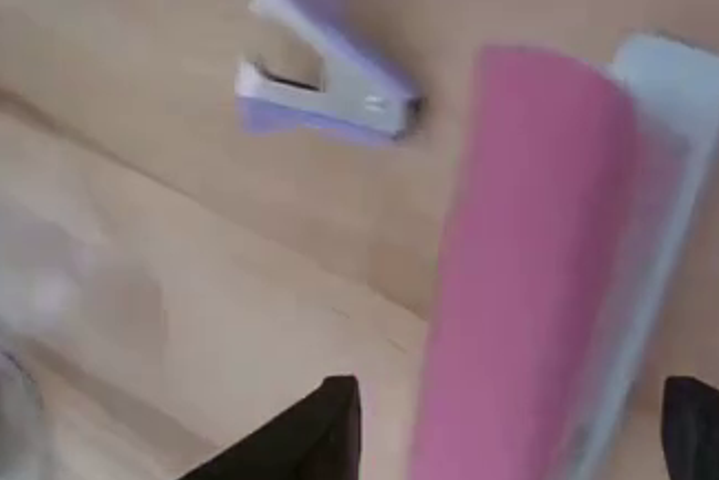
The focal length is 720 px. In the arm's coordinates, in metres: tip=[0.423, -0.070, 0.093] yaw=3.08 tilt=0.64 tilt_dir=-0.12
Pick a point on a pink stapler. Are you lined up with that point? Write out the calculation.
Pink stapler: at (538, 306)
Spot straight below the gripper: (717, 271)
Error right in the picture: about -0.009 m
Error up in the picture: about 0.010 m (measured in the arm's xy plane; from this camera angle, the point appears below the landing spot)
Picture right, in the arm's axes = (cos(yaw), sin(yaw)) = (cos(3.08), sin(3.08)) = (-0.998, 0.062)
Picture up, in the arm's axes = (-sin(yaw), cos(yaw)) = (-0.062, -0.998)
Move = error right * picture right + error up * picture up = -0.009 * (-0.998, 0.062) + 0.010 * (-0.062, -0.998) = (0.008, -0.011) m
New position = tip + move = (0.423, -0.070) + (0.008, -0.011) = (0.431, -0.081) m
Length of the move = sqrt(0.008^2 + (-0.011)^2) = 0.014 m
Lined up (within 0.02 m)? 0.014 < 0.02, so yes
